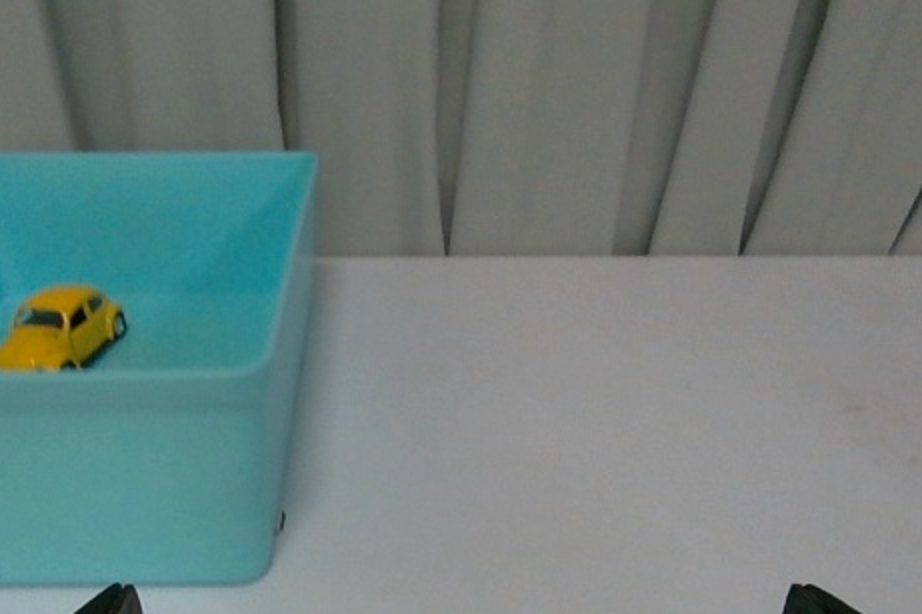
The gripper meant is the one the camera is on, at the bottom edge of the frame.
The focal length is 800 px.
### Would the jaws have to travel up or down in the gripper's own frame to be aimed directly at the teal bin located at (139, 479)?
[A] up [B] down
[B] down

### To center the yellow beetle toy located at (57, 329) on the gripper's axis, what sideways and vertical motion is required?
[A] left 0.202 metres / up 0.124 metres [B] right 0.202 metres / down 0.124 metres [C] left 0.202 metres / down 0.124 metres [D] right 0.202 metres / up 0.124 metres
[C] left 0.202 metres / down 0.124 metres

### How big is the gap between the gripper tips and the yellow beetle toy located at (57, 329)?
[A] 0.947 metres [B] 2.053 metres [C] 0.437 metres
[C] 0.437 metres

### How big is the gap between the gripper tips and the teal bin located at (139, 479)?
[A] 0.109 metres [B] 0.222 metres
[B] 0.222 metres

